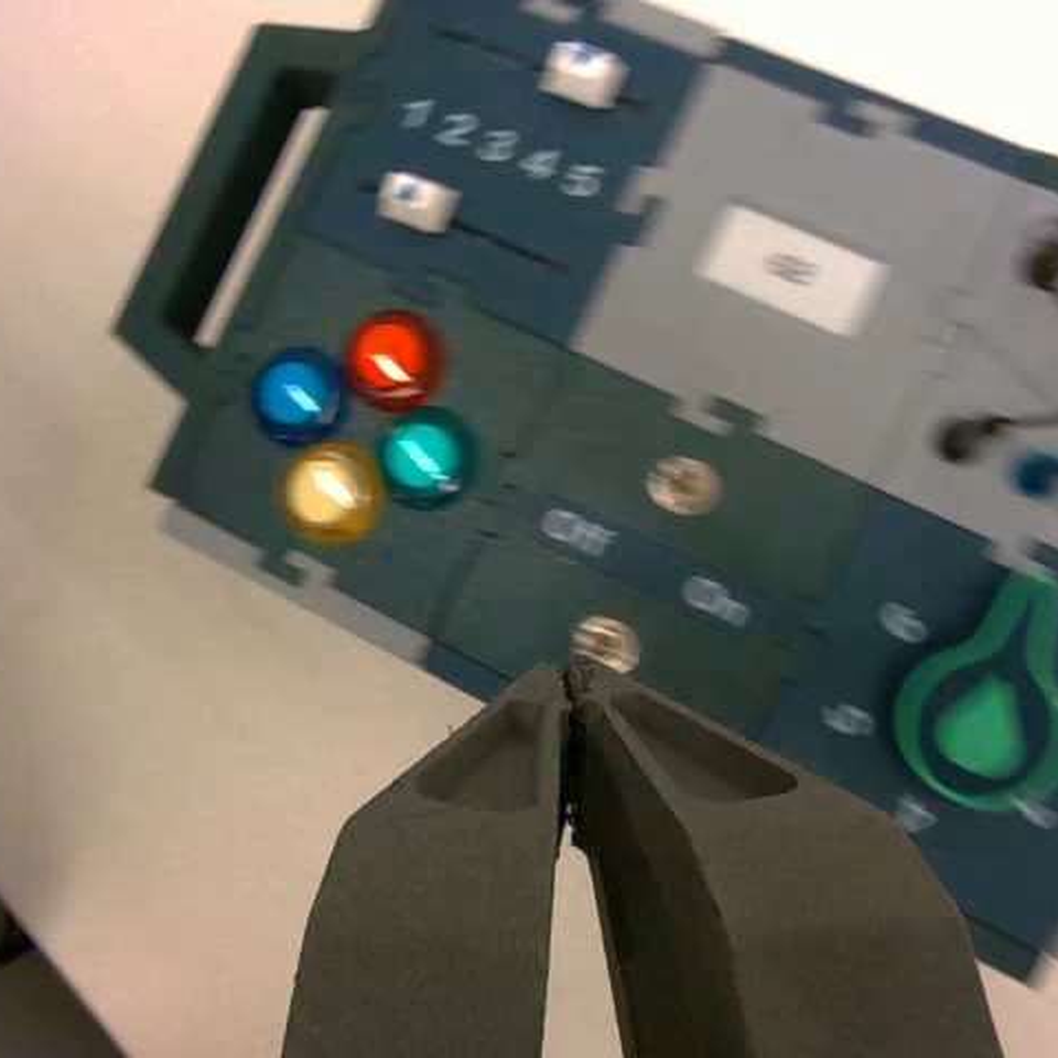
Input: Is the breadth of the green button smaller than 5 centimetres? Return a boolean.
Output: true
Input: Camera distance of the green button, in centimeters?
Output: ~28.9 centimetres
